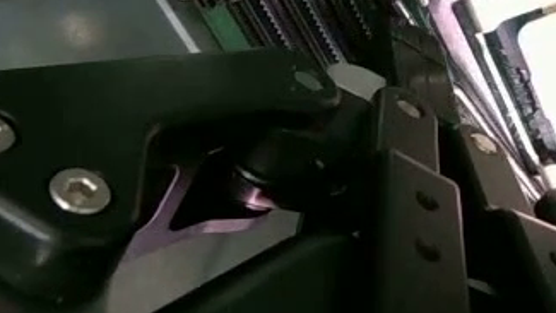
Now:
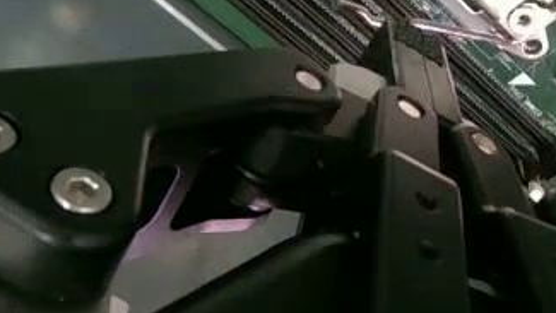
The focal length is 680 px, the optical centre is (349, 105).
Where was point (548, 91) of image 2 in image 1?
out of view
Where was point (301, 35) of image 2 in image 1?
hidden
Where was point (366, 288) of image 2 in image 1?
on the gripper
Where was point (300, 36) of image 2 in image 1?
hidden
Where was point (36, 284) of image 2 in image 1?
on the gripper
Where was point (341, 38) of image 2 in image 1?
hidden
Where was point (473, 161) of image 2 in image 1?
on the gripper
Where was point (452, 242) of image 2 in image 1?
on the gripper
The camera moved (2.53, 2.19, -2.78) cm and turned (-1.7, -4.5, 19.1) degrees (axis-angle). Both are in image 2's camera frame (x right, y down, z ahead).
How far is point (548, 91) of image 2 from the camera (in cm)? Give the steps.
In image 1: out of view, so can't triangulate
Estimated depth: about 21.5 cm
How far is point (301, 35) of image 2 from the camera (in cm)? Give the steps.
In image 1: hidden, so can't triangulate
Estimated depth: about 20.4 cm
